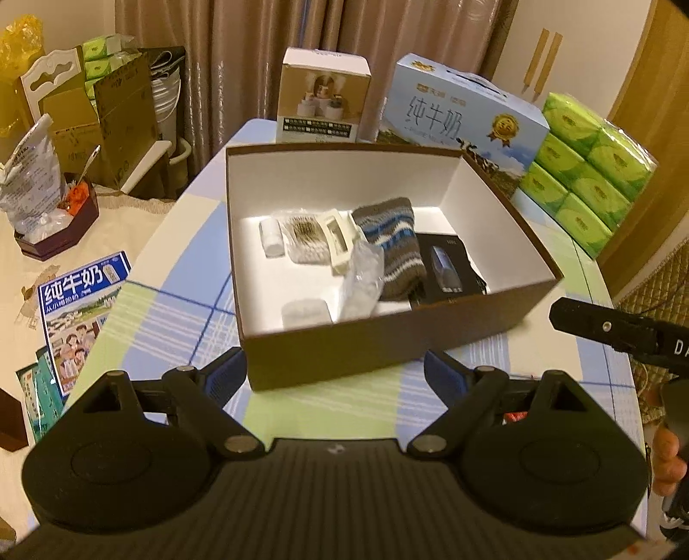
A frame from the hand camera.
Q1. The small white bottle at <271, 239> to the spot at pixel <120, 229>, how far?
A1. ~61.0 centimeters

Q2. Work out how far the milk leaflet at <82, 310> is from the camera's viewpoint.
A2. ~45.0 centimeters

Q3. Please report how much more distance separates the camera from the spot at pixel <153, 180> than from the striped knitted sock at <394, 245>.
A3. ~76.0 centimeters

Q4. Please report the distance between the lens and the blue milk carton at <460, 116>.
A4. ~44.5 centimeters

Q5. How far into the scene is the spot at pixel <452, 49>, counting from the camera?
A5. ~105.5 centimeters

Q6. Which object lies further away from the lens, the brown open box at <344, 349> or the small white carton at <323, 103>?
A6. the small white carton

